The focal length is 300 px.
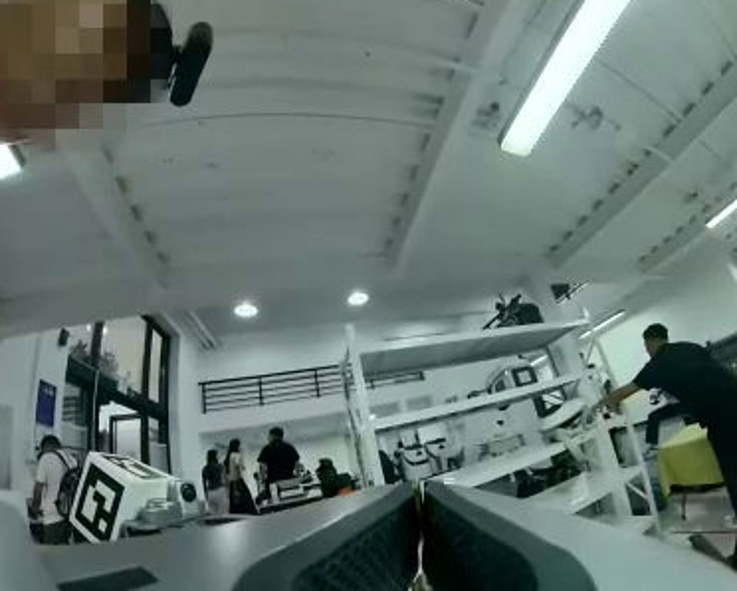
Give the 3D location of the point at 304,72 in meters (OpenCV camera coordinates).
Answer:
(-0.344, -1.094, 1.343)

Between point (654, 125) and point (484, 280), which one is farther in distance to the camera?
point (484, 280)

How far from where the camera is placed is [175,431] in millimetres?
5616

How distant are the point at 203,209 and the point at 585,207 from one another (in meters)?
3.234

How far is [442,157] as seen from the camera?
1653 millimetres

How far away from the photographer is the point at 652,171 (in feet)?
5.980

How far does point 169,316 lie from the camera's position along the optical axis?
240.56 inches

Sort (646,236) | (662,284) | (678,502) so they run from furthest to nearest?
(662,284)
(646,236)
(678,502)

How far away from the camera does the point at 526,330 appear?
190.5 centimetres

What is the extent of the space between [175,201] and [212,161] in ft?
1.352

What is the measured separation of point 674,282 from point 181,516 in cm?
615.2

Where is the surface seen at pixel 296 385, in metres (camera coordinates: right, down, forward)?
(-1.867, 2.227, 7.340)

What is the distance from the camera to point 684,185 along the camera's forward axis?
2.102m

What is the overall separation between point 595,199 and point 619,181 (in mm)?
283

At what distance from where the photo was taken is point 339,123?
5.321ft

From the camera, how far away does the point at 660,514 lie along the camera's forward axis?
4.615 ft

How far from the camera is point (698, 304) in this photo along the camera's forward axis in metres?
3.040

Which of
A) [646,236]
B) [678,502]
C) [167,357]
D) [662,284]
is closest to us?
[678,502]

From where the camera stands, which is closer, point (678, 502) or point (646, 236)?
point (678, 502)

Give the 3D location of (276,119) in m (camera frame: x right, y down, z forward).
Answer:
(-0.512, -0.945, 1.538)

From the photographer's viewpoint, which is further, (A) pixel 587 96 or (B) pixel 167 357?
(B) pixel 167 357

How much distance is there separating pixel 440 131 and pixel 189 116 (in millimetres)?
1341

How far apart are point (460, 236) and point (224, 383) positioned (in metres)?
6.971
